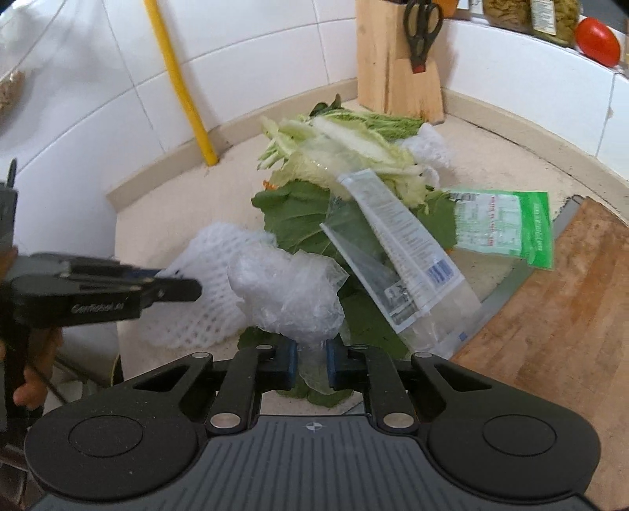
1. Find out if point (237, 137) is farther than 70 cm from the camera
No
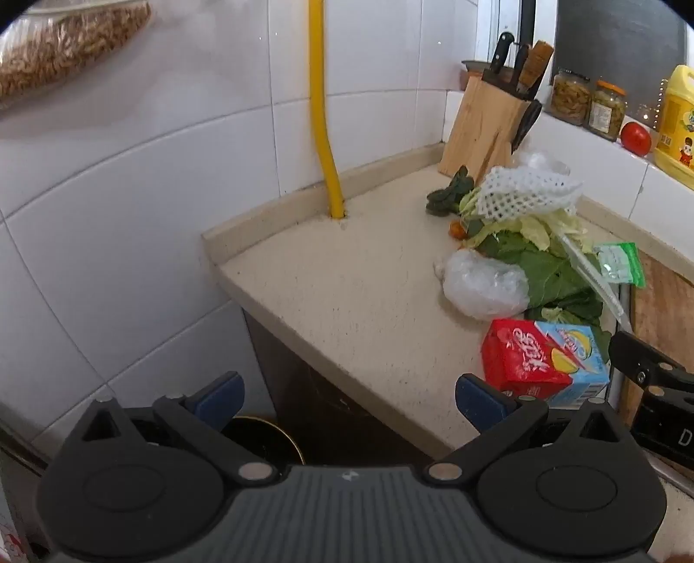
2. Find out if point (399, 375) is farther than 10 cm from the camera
Yes
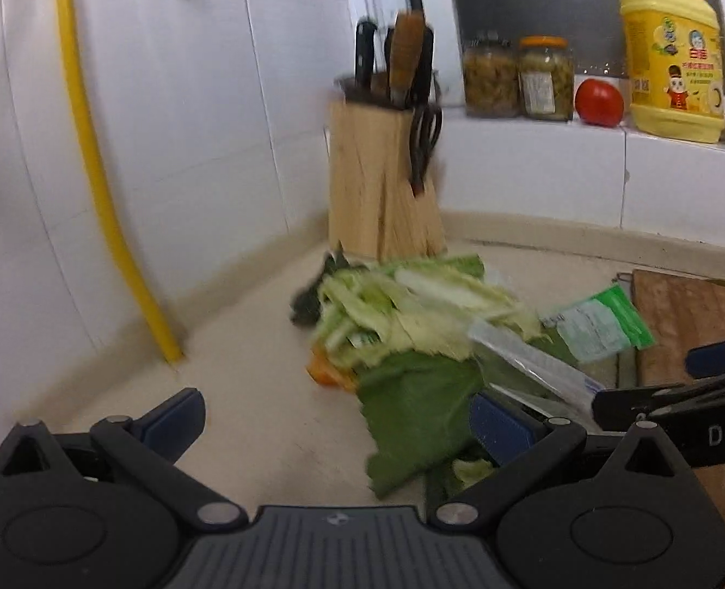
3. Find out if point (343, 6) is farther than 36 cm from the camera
Yes
